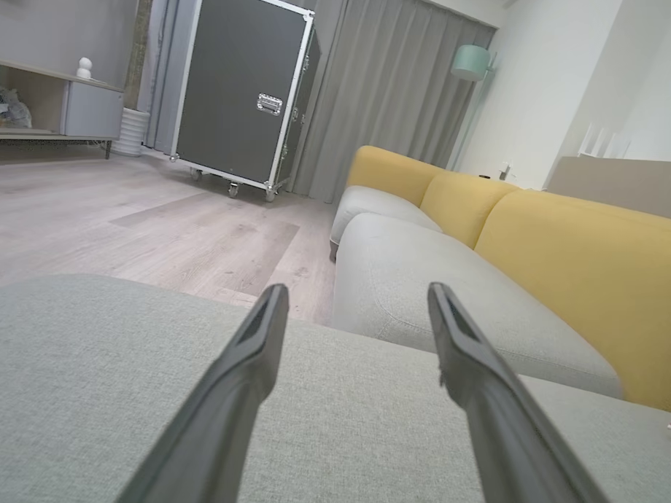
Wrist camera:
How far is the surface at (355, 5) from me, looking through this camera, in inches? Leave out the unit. 129.6
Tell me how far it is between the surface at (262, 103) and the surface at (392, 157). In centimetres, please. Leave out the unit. 104.5
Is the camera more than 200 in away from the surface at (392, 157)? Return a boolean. False
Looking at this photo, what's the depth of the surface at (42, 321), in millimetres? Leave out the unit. 312
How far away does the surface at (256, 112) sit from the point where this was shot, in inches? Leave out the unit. 96.9
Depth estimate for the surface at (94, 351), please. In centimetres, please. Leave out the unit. 29.0
